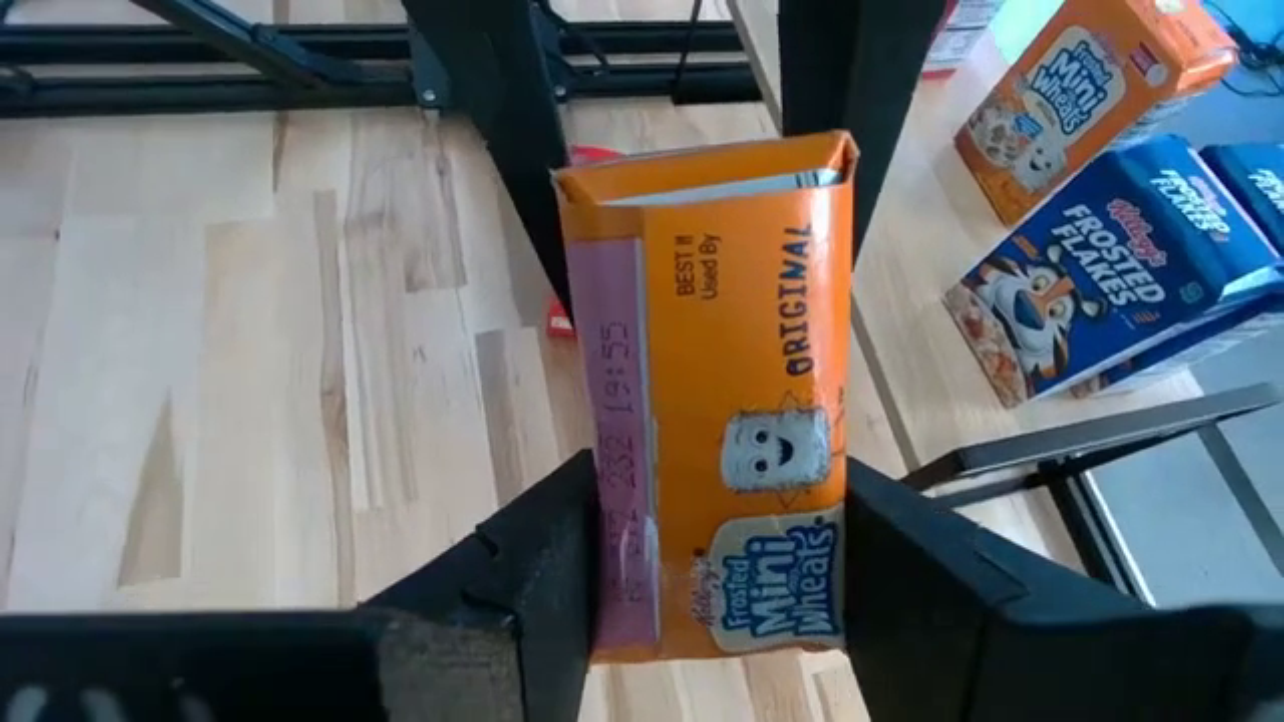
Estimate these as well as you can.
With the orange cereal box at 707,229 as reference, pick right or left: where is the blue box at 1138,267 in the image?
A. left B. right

B

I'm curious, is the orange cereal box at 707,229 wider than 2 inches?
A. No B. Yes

A

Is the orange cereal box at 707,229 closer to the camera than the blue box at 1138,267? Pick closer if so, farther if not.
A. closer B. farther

A

